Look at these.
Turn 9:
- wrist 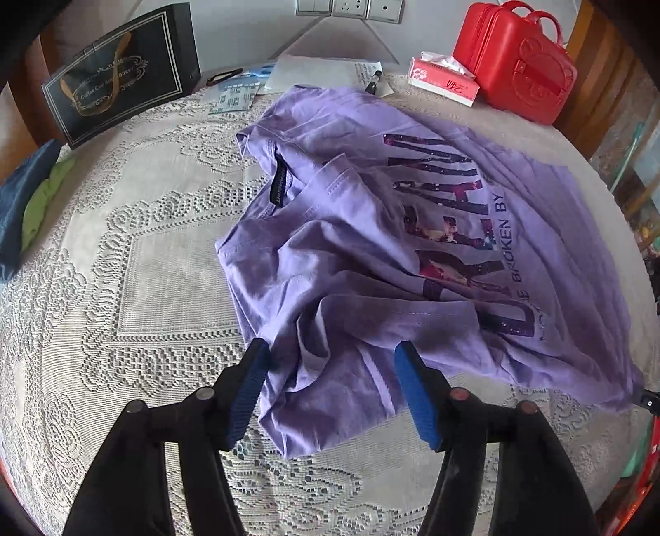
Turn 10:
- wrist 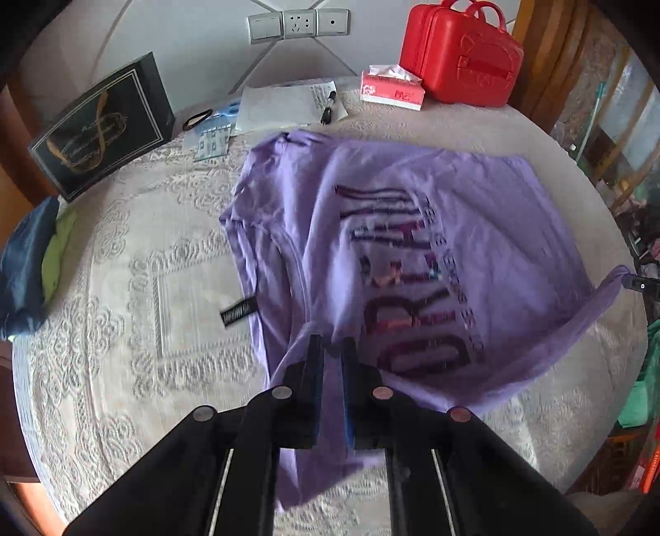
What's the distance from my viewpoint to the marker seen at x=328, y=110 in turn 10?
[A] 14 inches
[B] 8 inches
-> [A] 14 inches
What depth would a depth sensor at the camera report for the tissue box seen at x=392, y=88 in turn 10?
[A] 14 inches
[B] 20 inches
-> [A] 14 inches
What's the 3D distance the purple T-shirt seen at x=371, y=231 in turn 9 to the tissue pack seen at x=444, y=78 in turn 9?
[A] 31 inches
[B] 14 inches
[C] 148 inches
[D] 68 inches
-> [B] 14 inches
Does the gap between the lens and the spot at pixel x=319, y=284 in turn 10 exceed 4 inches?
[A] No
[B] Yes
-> [B] Yes
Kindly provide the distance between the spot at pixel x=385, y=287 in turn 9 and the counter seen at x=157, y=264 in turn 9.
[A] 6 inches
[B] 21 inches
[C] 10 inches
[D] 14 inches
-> [A] 6 inches
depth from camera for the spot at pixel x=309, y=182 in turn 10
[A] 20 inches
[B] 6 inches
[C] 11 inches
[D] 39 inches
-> [C] 11 inches
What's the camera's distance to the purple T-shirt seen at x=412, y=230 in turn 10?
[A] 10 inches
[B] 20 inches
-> [A] 10 inches
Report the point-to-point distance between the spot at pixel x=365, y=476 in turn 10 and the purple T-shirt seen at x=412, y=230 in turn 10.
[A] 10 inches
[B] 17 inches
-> [A] 10 inches
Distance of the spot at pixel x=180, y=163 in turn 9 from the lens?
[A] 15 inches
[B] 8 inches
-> [B] 8 inches
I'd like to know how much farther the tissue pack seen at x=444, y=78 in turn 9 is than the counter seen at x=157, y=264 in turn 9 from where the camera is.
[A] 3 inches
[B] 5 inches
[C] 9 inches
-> [B] 5 inches
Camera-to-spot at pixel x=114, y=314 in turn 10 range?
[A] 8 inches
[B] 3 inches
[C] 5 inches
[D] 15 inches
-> [A] 8 inches
